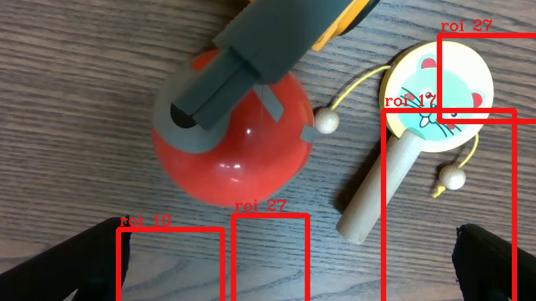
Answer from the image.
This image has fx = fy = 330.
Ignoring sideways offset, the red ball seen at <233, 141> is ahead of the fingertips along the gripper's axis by 0.016 meters.
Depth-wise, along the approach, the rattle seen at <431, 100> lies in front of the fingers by 0.065 meters.
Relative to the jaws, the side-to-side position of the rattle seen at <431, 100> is 0.061 meters to the right.
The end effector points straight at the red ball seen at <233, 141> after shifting 0.018 meters to the left and 0.022 meters up.
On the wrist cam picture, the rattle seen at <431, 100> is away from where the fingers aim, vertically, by 0.014 meters up.
